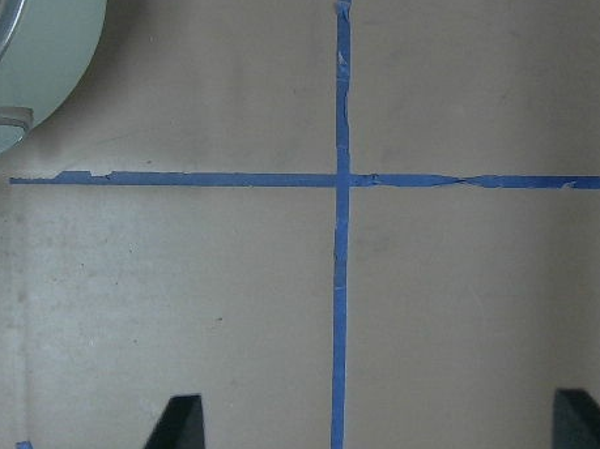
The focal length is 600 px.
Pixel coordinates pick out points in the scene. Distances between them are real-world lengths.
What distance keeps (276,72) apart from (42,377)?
29.7cm

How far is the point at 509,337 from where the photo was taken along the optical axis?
0.48 meters

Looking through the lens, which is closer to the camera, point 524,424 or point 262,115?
point 262,115

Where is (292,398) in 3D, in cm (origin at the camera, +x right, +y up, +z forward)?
(-0.6, -13.8, 48.9)

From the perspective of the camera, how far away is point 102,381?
0.49 m

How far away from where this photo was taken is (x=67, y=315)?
479mm

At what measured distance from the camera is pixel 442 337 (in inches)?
18.92

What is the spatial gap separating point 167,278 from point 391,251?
17.4cm

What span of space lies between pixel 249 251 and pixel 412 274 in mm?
129

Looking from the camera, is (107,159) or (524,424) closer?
(107,159)

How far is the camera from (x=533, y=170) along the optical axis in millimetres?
460

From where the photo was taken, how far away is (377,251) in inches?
18.53

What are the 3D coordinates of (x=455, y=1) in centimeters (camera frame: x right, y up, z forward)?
(11.7, 16.8, 44.0)

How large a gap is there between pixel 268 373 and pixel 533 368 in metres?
0.21

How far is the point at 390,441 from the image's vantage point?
19.44 inches

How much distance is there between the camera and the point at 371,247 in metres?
0.47

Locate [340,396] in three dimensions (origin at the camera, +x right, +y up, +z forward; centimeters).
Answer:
(3.2, -13.6, 48.8)

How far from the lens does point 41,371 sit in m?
0.49

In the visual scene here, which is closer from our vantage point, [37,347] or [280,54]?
[280,54]

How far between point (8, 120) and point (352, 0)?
24.9cm

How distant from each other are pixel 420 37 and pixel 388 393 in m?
0.28
